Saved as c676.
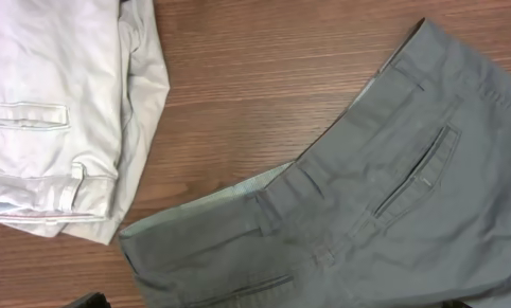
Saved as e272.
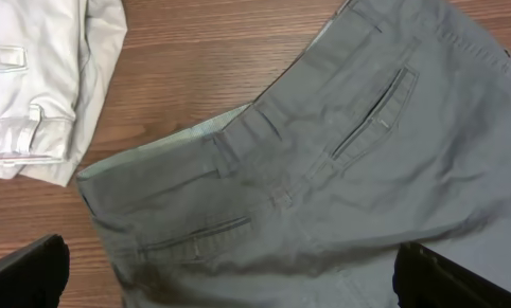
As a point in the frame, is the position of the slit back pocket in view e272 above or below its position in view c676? above
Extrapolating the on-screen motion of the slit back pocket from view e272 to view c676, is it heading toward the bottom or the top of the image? the bottom
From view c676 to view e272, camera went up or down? down
